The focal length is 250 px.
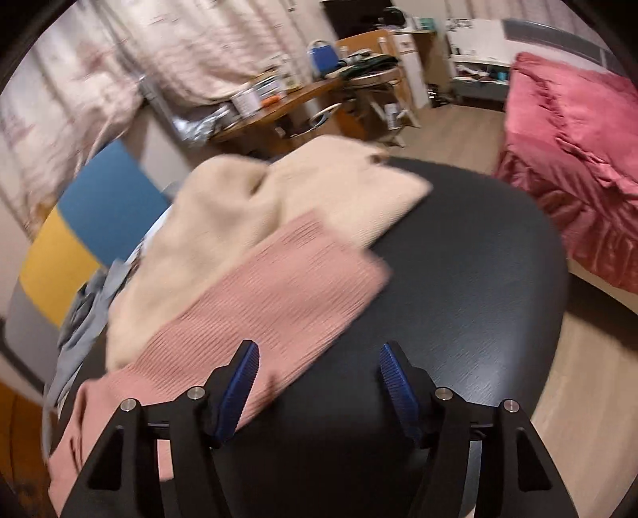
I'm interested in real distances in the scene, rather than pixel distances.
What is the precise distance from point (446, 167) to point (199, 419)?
11.54 inches

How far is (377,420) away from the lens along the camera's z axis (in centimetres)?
12.3

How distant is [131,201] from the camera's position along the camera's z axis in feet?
2.295

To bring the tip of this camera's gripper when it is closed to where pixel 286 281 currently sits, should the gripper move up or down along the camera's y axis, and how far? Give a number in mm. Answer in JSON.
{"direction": "up", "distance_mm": 35}

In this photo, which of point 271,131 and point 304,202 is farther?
point 271,131

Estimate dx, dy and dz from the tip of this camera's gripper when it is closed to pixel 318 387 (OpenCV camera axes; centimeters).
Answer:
(-0.1, 3.4, 2.0)

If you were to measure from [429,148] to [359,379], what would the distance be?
4.950ft

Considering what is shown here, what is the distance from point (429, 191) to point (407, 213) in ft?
0.128

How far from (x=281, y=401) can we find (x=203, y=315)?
0.296 ft

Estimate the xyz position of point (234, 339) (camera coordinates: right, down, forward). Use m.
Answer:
(-0.061, 0.044, 0.170)

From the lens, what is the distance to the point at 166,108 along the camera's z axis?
2.403 feet

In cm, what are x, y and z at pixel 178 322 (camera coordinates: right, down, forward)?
(-11.4, 3.5, 17.6)

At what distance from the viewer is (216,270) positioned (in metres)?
0.212

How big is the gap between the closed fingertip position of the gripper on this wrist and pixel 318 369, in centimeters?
3.6

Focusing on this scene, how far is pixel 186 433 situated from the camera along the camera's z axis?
0.178 ft

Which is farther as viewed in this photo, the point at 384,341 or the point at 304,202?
the point at 304,202

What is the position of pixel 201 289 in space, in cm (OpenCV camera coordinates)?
(-10.7, 0.9, 20.9)

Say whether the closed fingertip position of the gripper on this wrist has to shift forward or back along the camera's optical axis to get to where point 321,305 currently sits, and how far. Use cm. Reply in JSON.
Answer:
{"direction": "forward", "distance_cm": 4.1}

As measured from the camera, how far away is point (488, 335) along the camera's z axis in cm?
12.3

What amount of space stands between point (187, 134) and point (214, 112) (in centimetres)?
16.1

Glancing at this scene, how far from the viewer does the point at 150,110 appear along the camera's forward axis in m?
0.728

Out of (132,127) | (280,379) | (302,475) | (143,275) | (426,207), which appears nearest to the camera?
(302,475)

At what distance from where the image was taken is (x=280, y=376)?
156 millimetres

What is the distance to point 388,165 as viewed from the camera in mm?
257

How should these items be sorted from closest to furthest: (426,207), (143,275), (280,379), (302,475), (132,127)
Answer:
(302,475) < (280,379) < (426,207) < (143,275) < (132,127)

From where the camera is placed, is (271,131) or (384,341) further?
(271,131)

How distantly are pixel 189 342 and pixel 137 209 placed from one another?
86.6 centimetres
